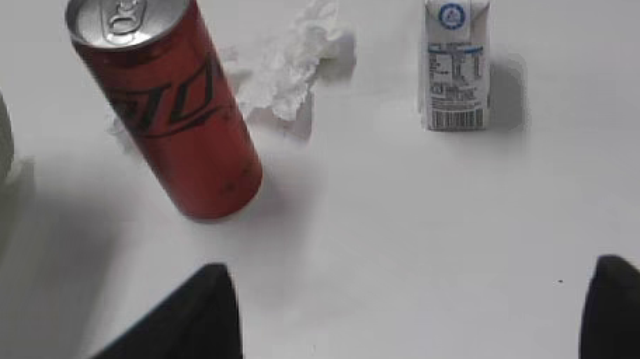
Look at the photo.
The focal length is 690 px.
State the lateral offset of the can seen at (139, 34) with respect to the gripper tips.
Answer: 0.11m left
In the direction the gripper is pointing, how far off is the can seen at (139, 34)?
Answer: Around 0.20m
